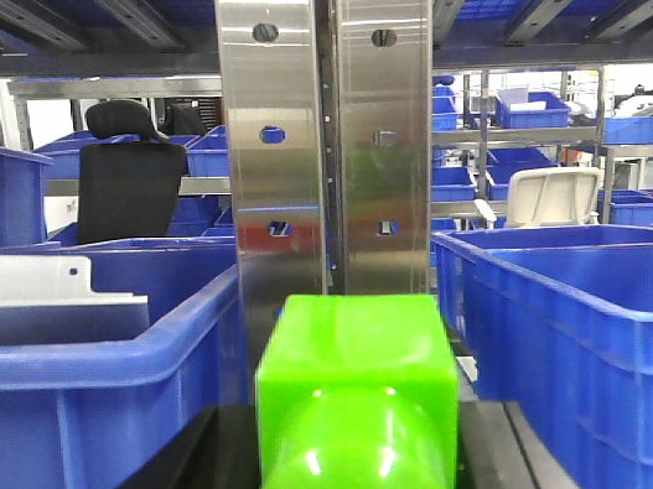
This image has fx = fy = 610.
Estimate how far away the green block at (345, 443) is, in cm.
9.0
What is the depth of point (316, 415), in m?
0.09
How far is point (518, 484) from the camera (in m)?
0.09
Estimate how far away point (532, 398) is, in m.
0.48
